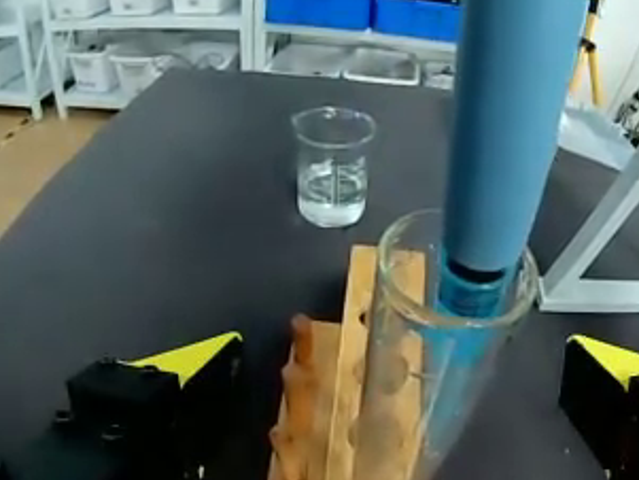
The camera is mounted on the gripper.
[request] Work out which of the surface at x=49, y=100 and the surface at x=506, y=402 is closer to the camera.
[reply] The surface at x=506, y=402 is nearer the lens.
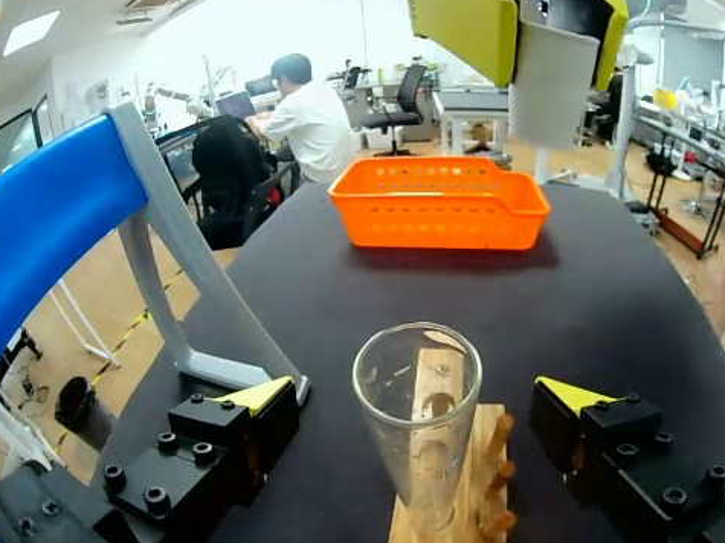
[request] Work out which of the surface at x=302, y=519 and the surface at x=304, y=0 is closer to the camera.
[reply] The surface at x=302, y=519 is nearer the lens.
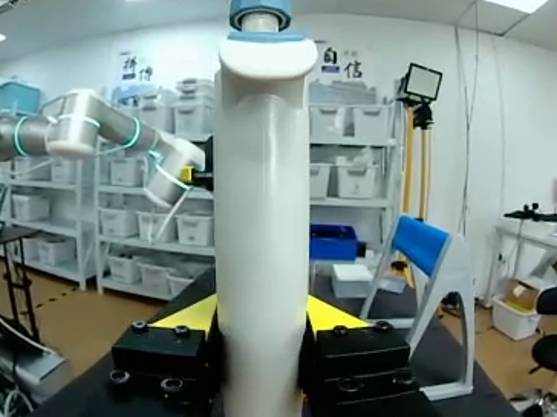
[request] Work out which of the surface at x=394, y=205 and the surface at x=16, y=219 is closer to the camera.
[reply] The surface at x=394, y=205 is nearer the lens.
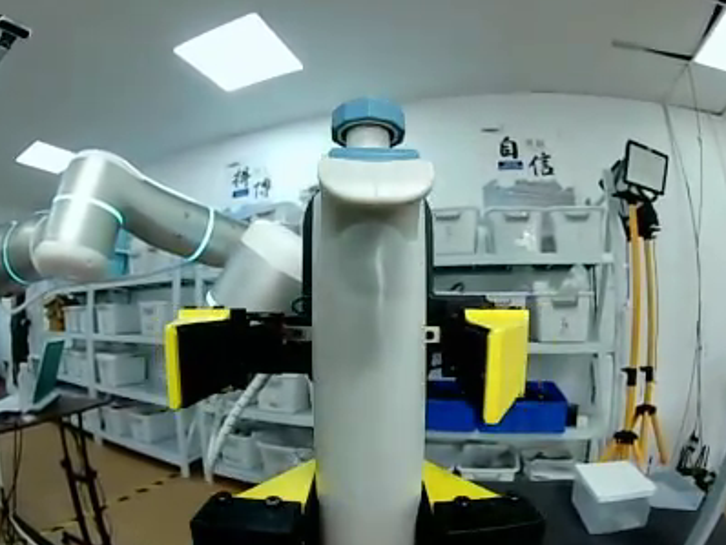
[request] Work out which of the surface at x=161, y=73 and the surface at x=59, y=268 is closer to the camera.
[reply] The surface at x=59, y=268 is nearer the lens.
